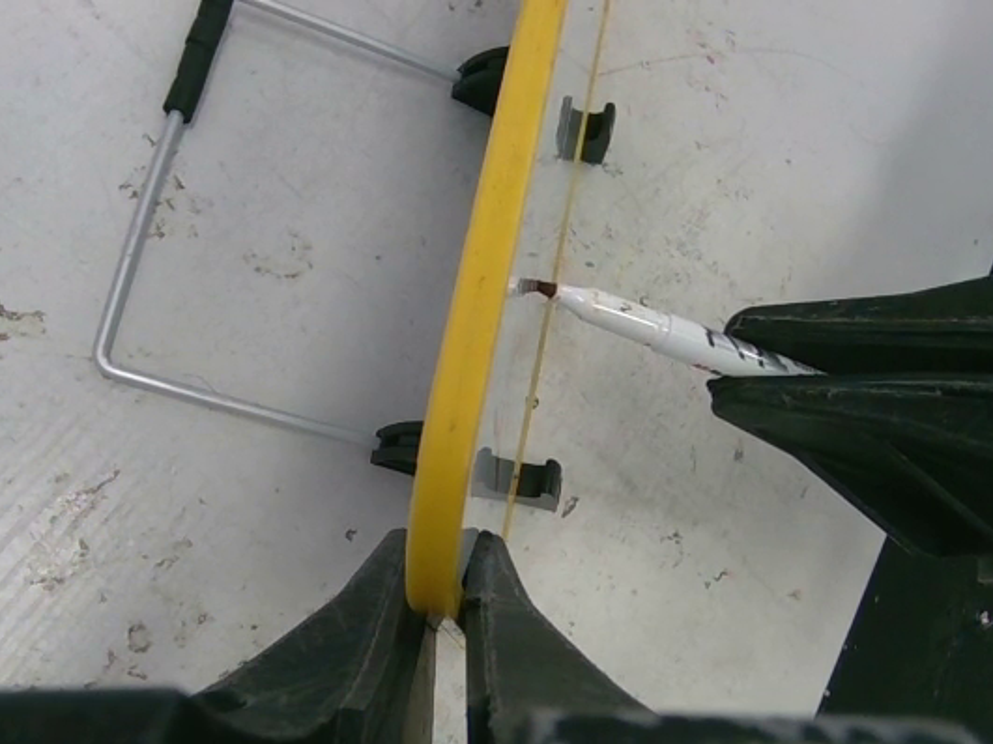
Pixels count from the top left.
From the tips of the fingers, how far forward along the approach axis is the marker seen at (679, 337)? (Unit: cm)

approximately 6.2 centimeters

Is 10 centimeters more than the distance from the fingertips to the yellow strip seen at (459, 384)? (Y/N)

Y

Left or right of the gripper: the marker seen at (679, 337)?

right

